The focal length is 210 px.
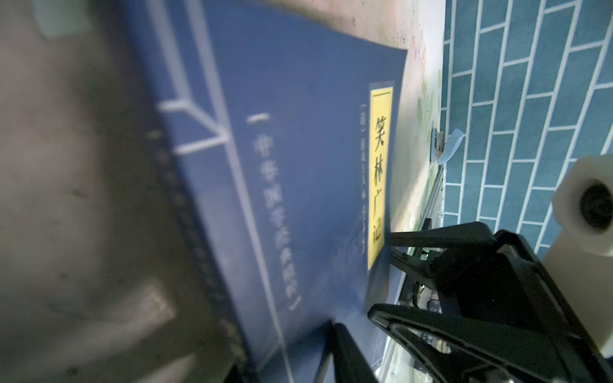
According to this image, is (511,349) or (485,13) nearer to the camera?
(511,349)

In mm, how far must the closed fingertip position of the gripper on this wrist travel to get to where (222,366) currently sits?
32

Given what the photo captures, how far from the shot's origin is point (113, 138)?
5.4cm

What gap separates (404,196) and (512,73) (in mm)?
390

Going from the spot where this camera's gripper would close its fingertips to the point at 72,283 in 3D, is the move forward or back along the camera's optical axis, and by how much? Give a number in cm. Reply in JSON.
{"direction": "back", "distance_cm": 4.3}

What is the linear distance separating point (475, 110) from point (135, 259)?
0.662 meters

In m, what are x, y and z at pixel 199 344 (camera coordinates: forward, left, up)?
(0.078, 0.036, -0.046)

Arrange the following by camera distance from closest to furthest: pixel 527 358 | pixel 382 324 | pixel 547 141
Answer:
1. pixel 527 358
2. pixel 382 324
3. pixel 547 141

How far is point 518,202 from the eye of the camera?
534mm

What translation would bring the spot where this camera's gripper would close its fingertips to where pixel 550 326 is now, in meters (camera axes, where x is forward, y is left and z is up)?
(0.016, -0.130, -0.004)

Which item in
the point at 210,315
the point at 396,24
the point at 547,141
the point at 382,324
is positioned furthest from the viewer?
the point at 547,141

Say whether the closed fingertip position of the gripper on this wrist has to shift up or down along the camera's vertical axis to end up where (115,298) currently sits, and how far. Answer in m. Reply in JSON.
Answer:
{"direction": "up", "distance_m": 0.029}

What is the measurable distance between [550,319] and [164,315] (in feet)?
0.595

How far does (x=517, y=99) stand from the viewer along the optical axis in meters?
0.443

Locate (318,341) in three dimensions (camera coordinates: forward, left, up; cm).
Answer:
(10.6, -1.0, -6.0)

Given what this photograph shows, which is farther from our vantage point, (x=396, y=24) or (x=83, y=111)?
(x=396, y=24)

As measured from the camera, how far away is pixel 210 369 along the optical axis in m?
0.083

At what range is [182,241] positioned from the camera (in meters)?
0.069

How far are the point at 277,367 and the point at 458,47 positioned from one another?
63.3cm

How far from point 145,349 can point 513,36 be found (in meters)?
0.661

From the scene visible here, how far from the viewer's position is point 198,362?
0.258 feet

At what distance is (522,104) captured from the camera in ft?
1.453

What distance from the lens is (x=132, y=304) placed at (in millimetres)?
61

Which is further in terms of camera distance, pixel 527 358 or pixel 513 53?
pixel 513 53

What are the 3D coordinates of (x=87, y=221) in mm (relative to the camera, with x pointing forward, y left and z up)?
(52, 51, -2)

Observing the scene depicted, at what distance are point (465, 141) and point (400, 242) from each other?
523 mm

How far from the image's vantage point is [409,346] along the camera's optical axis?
13.8 cm
